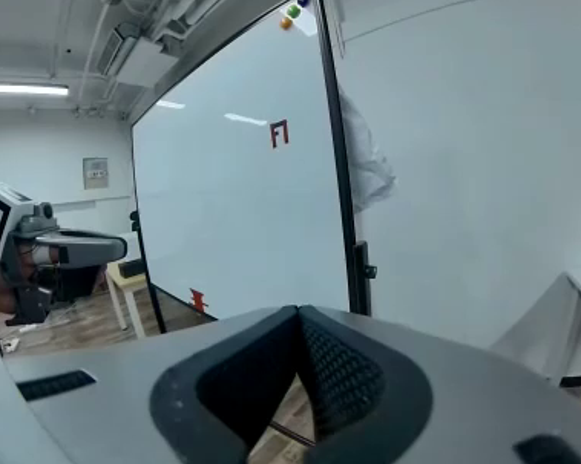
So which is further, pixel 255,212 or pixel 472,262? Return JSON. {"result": "pixel 472,262"}
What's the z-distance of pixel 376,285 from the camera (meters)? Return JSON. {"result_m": 1.321}
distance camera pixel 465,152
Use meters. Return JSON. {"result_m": 0.880}
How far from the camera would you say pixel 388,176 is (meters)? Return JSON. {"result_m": 0.390}
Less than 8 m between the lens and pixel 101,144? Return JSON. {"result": true}
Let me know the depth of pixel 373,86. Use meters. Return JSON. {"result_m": 1.057}
